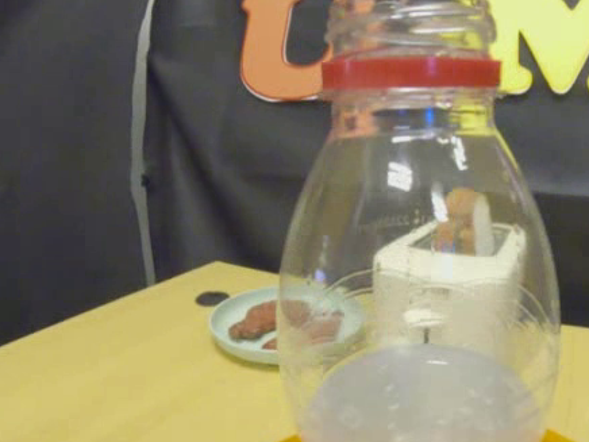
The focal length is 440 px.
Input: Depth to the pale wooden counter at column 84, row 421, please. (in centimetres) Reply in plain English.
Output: From the viewpoint of this photo, the pale wooden counter at column 84, row 421 is 38.5 centimetres away.
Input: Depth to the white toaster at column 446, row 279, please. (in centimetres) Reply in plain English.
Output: From the viewpoint of this photo, the white toaster at column 446, row 279 is 7.1 centimetres away.
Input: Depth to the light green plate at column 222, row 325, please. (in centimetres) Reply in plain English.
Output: From the viewpoint of this photo, the light green plate at column 222, row 325 is 56.1 centimetres away.
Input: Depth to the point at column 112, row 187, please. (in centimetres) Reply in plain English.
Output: From the viewpoint of this photo, the point at column 112, row 187 is 104.2 centimetres away.
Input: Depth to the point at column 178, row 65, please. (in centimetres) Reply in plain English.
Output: From the viewpoint of this photo, the point at column 178, row 65 is 101.2 centimetres away.
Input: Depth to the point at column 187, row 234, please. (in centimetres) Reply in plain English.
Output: From the viewpoint of this photo, the point at column 187, row 234 is 103.8 centimetres away.
